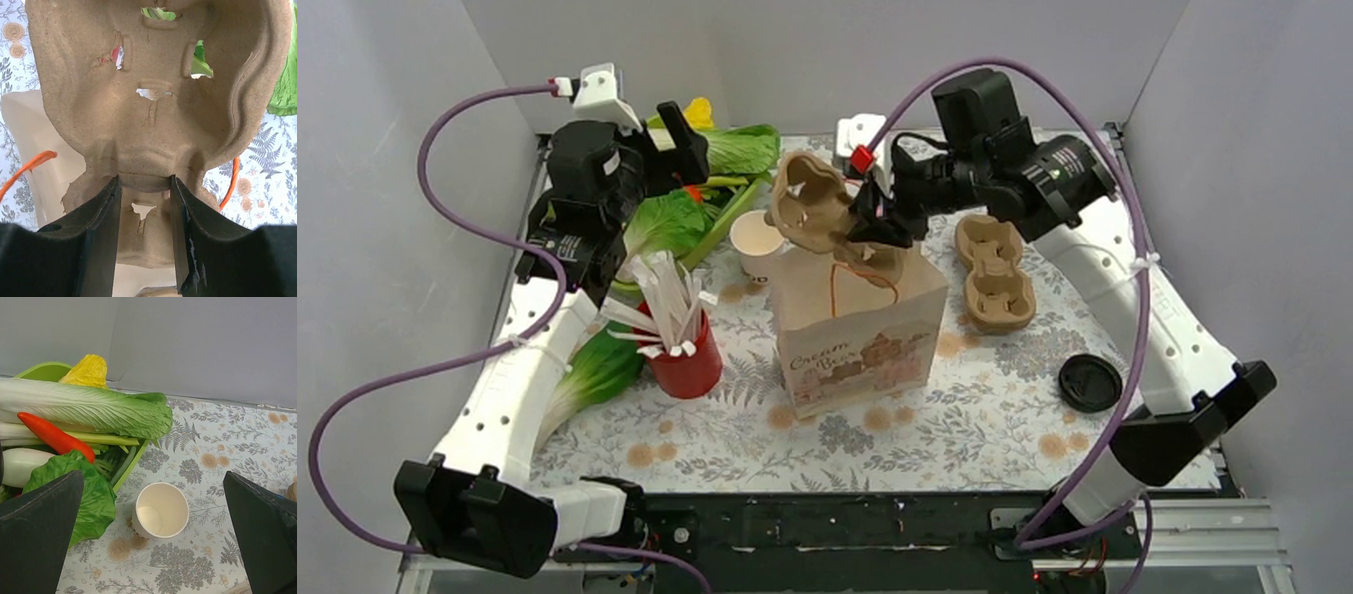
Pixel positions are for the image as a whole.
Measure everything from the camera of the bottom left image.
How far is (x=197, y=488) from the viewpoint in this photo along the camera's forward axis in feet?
1.764

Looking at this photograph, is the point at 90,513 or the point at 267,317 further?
the point at 267,317

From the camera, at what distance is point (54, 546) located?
10.9 centimetres

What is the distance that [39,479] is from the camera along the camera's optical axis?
0.308 metres

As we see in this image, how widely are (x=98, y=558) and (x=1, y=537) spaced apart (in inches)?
15.43

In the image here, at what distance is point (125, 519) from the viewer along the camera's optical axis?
1.531 feet

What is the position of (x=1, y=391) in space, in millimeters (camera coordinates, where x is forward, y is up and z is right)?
(358, 79, -214)

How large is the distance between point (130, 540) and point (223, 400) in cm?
48.3

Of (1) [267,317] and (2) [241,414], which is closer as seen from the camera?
(1) [267,317]

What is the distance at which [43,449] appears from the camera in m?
0.402

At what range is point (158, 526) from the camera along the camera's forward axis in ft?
1.548

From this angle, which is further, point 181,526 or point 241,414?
point 241,414

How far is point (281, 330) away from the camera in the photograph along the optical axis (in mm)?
516

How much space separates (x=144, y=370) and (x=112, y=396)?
8.34 inches

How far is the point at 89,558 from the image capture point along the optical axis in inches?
16.51

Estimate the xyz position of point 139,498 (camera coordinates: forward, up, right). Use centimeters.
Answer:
(39.4, -8.7, -1.4)

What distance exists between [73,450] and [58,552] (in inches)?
9.85

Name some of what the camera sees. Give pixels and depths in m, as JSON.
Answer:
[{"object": "lidless white paper cup", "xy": [161, 510], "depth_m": 0.470}]
